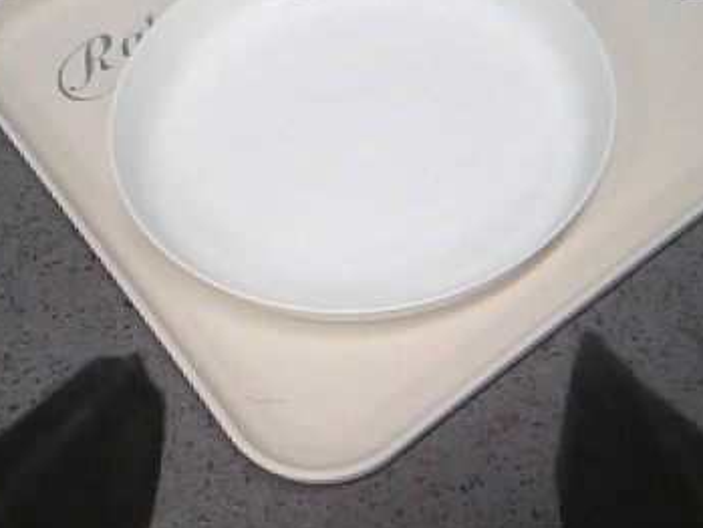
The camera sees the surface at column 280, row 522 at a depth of 29.7 centimeters.
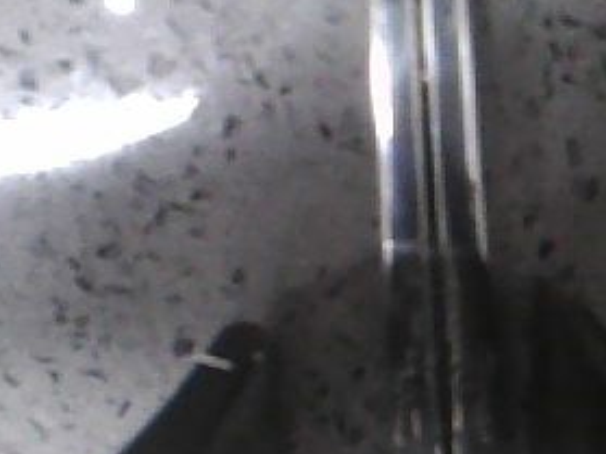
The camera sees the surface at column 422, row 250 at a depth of 12.2 centimeters.
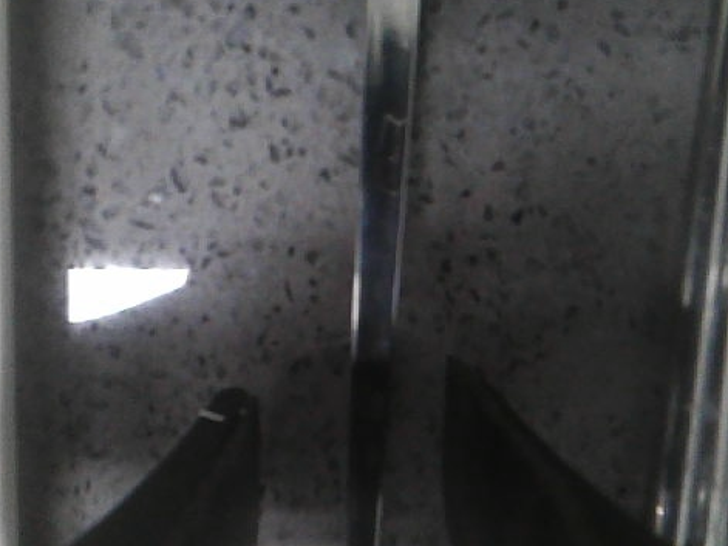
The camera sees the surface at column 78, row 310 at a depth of 12.3 centimeters.
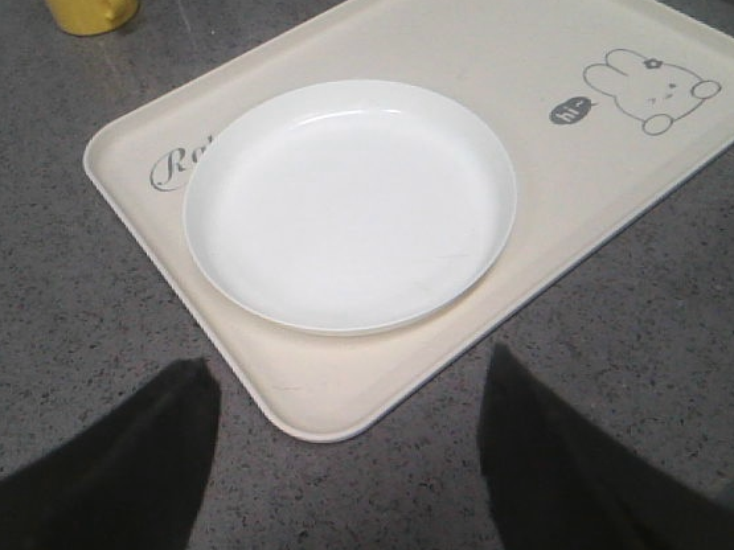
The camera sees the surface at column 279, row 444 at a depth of 30.0 centimeters.
